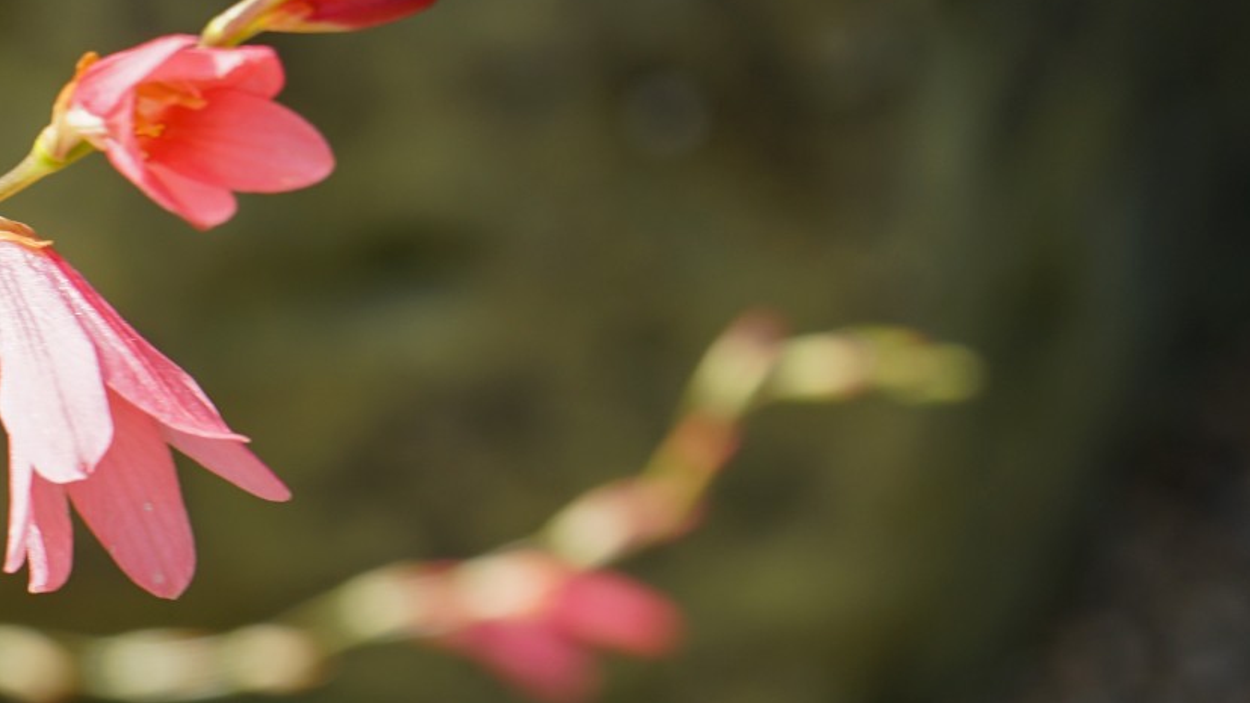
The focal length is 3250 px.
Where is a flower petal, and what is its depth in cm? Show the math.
Position in the image: (41, 354)
Endpoints: (2, 236), (79, 478)
Span in pixels = √((79 - 2)² + (478 - 236)²) = 254 px
True span ≈ 1.8 cm
Depth = focal length · true span / span in pixels = 3250 · 1.8 / 254 = 23.0 cm
